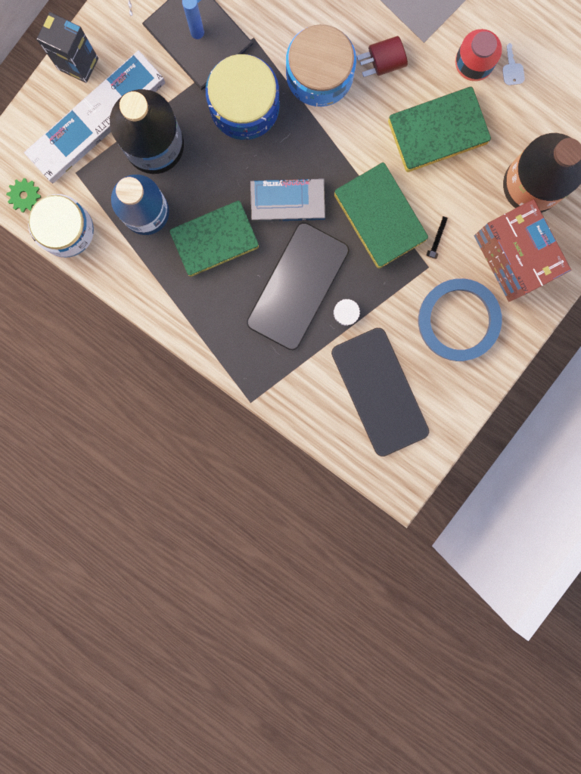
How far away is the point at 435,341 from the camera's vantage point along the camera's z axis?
7.404ft

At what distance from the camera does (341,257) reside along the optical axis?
2273mm

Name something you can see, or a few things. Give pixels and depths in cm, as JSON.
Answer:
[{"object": "bottle", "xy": [140, 204], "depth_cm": 209.0}]

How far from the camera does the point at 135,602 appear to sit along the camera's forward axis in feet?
9.467

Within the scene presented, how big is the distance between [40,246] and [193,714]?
3.254 ft

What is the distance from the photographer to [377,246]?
224.3 centimetres

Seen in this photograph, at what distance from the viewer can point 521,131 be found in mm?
2283

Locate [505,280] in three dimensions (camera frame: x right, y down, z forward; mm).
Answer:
(265, -132, 2208)

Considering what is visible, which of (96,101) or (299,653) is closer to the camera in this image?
(96,101)

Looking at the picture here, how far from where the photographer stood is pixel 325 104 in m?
2.265

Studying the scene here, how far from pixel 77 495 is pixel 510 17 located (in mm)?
1080

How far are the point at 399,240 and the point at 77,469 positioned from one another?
2.826 ft

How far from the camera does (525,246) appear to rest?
2117mm

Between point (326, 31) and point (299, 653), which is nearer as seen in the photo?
point (326, 31)

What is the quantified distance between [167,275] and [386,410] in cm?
32.7

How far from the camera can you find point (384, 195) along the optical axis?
224.4 cm

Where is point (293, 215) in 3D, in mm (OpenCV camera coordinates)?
(3, -216, 2255)

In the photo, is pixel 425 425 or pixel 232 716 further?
pixel 232 716
